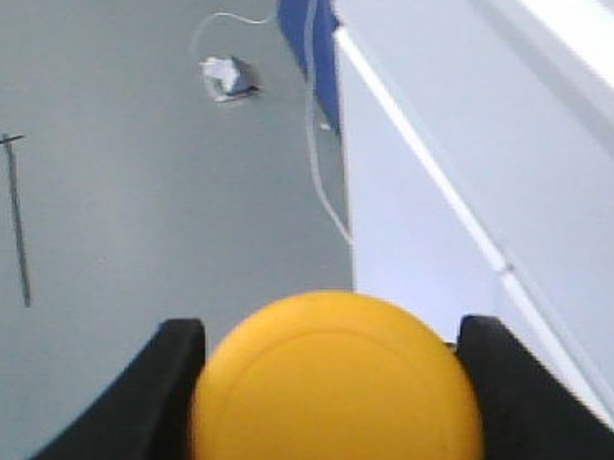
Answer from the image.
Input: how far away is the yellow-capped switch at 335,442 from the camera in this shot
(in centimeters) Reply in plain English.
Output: The yellow-capped switch at 335,442 appears at a camera distance of 10.0cm.
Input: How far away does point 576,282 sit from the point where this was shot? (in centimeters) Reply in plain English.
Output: The camera sees point 576,282 at a depth of 51.4cm.
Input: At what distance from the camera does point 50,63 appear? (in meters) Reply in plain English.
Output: Point 50,63 sits 1.981m from the camera.
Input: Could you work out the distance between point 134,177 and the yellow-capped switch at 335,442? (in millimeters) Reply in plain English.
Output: Measured in 3D, the distance from point 134,177 to the yellow-capped switch at 335,442 is 1629mm.
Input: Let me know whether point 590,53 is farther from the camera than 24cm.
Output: Yes.
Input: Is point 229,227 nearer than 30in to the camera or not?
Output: No.
